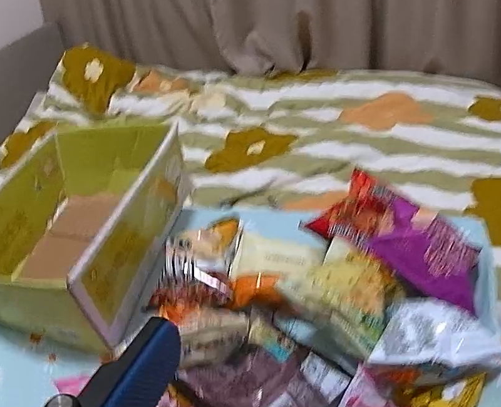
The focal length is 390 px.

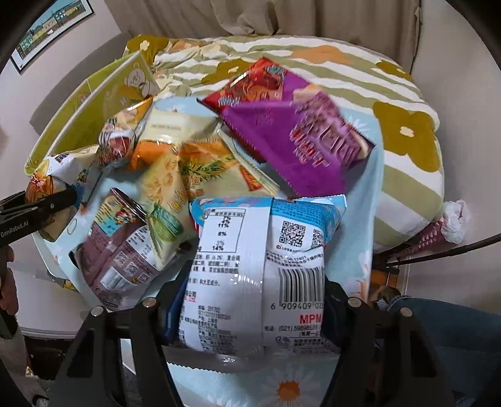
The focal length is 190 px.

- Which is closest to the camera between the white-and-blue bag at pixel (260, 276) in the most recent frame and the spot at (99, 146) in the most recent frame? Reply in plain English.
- The closer one is the white-and-blue bag at pixel (260, 276) in the most recent frame.
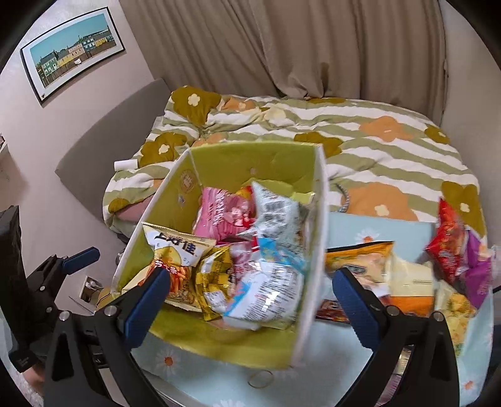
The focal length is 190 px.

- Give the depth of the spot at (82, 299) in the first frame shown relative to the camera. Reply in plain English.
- 34.8 centimetres or so.
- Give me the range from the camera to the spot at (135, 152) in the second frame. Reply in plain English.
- The camera is 20.4 centimetres from the spot at (135, 152) in the second frame.
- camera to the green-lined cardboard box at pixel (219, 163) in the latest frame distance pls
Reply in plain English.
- Maybe 35.8 centimetres.
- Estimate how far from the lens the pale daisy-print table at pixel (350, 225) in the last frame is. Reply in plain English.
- Maybe 31.8 centimetres.
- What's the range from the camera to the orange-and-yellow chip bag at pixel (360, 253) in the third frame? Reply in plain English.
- It's 22.8 centimetres away.
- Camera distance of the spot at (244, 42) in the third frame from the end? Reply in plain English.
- The camera is 146.9 centimetres from the spot at (244, 42) in the third frame from the end.
